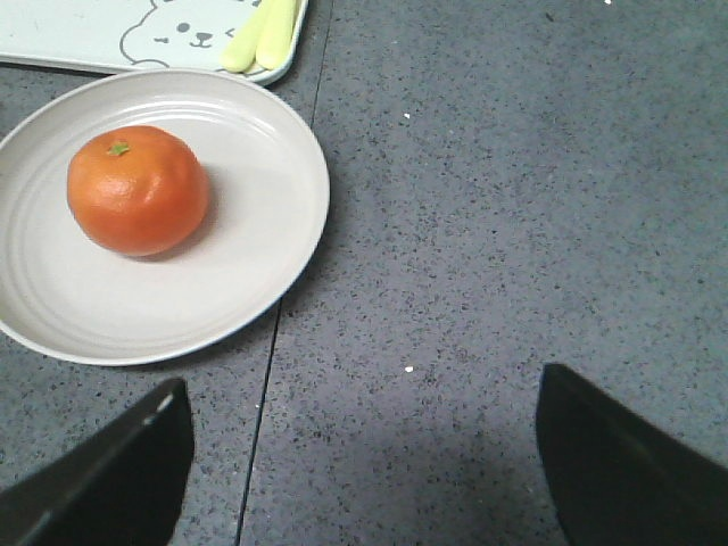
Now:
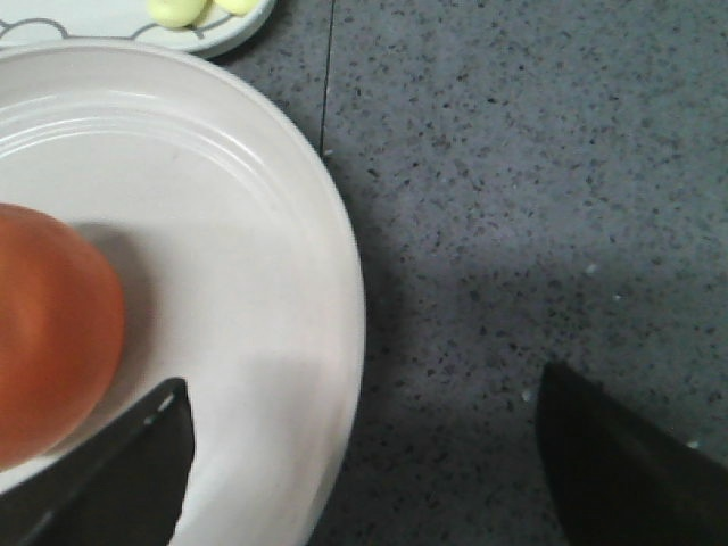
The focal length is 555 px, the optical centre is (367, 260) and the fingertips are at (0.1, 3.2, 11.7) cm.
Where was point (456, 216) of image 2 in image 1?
[377, 175]
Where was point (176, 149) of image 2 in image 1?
[234, 130]
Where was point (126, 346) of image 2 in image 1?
[206, 214]
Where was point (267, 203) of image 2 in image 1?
[281, 157]
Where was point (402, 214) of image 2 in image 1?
[349, 172]
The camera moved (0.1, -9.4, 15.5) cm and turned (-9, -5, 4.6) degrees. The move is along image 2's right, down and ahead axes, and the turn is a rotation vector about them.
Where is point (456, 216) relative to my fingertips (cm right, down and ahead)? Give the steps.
Same point in image 1: (377, 175)
Lens distortion: small
With the camera's turn undone = (377, 175) rotated by (9, 5, -4.6) degrees = (416, 80)
Disparity in y = 80 − 216 = -136 px
Pixels from centre = 80 − 260 = -180 px
Depth = (focal length × move down − pixels from centre × move ahead) / disparity = (555 × (-9.4) − (-180) × 15.5) / (-136) = (-5217 − (-2790)) / (-136) = -2427 / (-136) = 17.8 cm
Right of the camera = (x − centre x) × depth / focal length = (456 − 367) × 17.8 / 555 = 2.9 cm
Down from the camera = (y − centre y) × depth / focal length = (216 − 260) × 17.8 / 555 = -1.4 cm
From the fingertips = (right, down, depth) − fingertips = (2.9, -1.4, 17.8) − (0.1, 3.2, 11.7) = (2.8, -4.6, 6.1) cm
Is that point where the fingertips would close? no
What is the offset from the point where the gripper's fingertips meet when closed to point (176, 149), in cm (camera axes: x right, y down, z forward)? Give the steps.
Same point in image 1: (234, 130)
Lens distortion: small
With the camera's turn undone = (234, 130) rotated by (9, 5, -4.6) degrees = (265, 47)
Disparity in y = 47 − 149 = -102 px
Pixels from centre = 47 − 260 = -213 px
Depth = (focal length × move down − pixels from centre × move ahead) / disparity = (555 × (-9.4) − (-213) × 15.5) / (-102) = (-5217 − (-3301.5)) / (-102) = -1915.5 / (-102) = 18.8 cm
Right of the camera = (x − centre x) × depth / focal length = (176 − 367) × 18.8 / 555 = -6.5 cm
Down from the camera = (y − centre y) × depth / focal length = (149 − 260) × 18.8 / 555 = -3.8 cm
From the fingertips = (right, down, depth) − fingertips = (-6.5, -3.8, 18.8) − (0.1, 3.2, 11.7) = (-6.6, -7.0, 7.1) cm
Is that point where the fingertips would close? no
